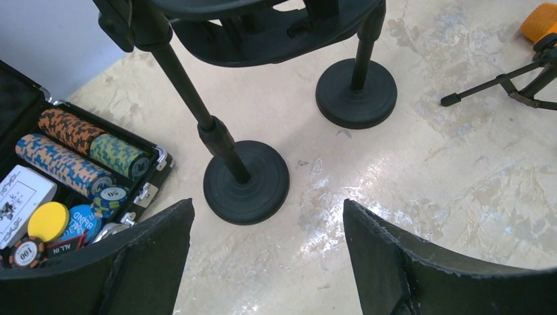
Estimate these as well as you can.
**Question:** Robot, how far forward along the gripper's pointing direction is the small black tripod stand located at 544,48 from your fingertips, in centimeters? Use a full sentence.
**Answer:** The axial distance from the jaws to the small black tripod stand located at 544,48 is 20.9 cm.

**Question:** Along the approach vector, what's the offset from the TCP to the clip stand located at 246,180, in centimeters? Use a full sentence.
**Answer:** Only counting the approach direction, the clip stand located at 246,180 is forward of the fingertip plane by 12.9 cm.

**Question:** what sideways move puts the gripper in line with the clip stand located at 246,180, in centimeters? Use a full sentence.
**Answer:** The lateral move that lines the hand up with the clip stand located at 246,180 is 3.5 cm left.

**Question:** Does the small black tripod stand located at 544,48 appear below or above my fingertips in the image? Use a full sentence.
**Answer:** The small black tripod stand located at 544,48 appears above the fingertips in the image.

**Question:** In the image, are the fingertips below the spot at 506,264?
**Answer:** No.

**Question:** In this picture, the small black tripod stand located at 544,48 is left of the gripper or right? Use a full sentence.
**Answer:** Compared with the jaws, the small black tripod stand located at 544,48 is off to the right.

